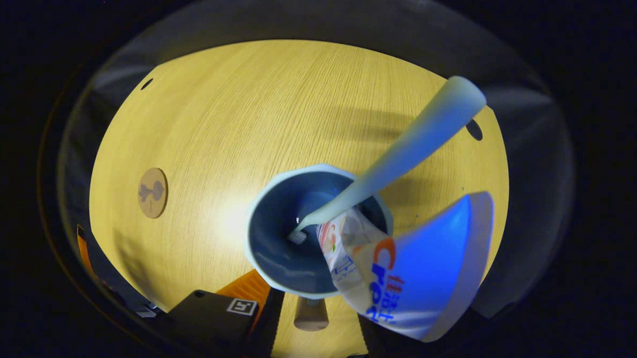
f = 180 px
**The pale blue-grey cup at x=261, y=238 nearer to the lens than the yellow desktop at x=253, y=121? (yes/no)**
Yes

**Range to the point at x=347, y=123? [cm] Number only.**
20.5

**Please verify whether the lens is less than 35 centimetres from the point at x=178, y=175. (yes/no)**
Yes

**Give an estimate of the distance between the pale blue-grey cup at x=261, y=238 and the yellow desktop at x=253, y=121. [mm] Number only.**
173

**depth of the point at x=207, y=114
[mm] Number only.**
201

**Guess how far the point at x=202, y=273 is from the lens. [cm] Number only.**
15.5

